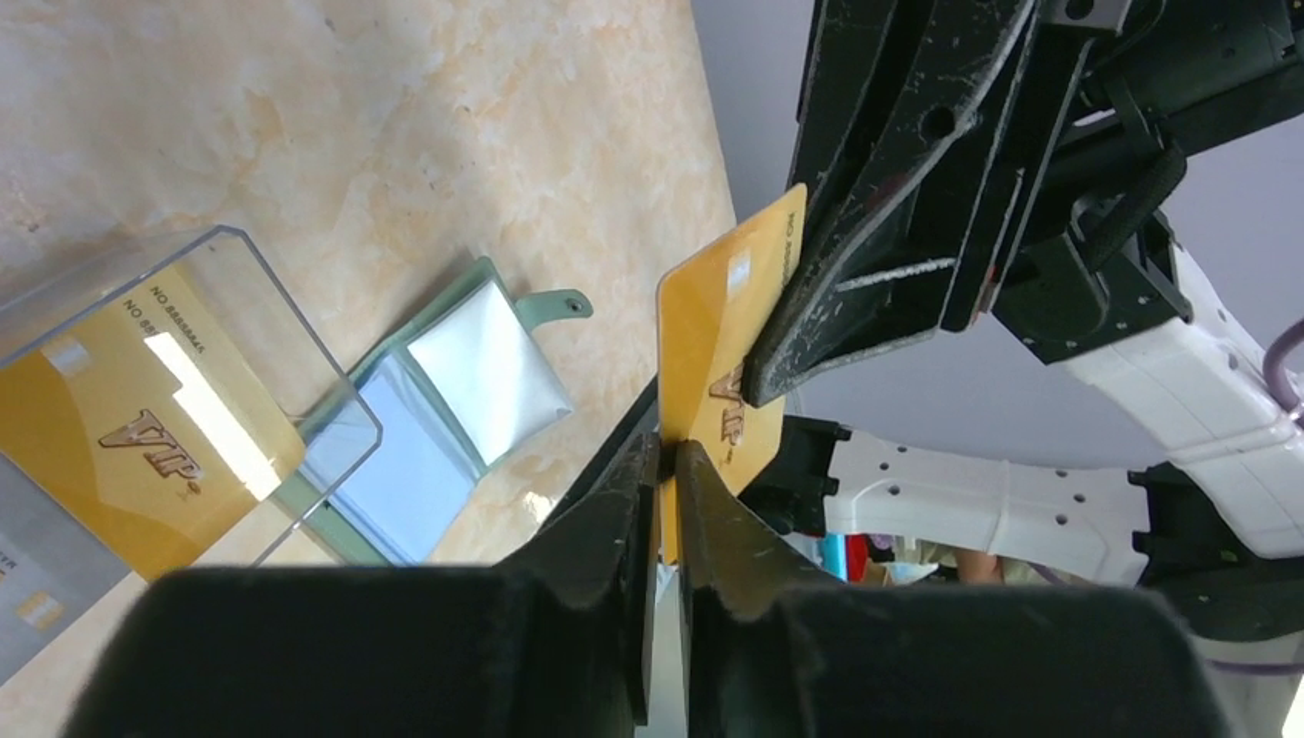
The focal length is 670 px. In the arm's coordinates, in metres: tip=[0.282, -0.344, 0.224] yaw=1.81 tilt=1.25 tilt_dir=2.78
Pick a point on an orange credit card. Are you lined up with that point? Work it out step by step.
Orange credit card: pixel (717, 292)
Going straight down, the gripper lands at: (250, 428)
Error right in the picture ~ -0.005 m, after correcting for the viewing angle (in raw pixels, the point is right of the landing spot)
Error up in the picture ~ 0.034 m
Picture right, in the arm's axes = (cos(yaw), sin(yaw)) = (cos(1.81), sin(1.81)) = (-0.237, 0.972)
Picture up, in the arm's axes = (-sin(yaw), cos(yaw)) = (-0.972, -0.237)
Move = error right * picture right + error up * picture up = -0.005 * (-0.237, 0.972) + 0.034 * (-0.972, -0.237) = (-0.032, -0.013) m
Goal = tip + move = (0.282, -0.344) + (-0.032, -0.013) = (0.250, -0.357) m
Length of the move = sqrt((-0.032)**2 + (-0.013)**2) = 0.035 m
Lined up (within 0.02 m)? 0.035 >= 0.02, so no
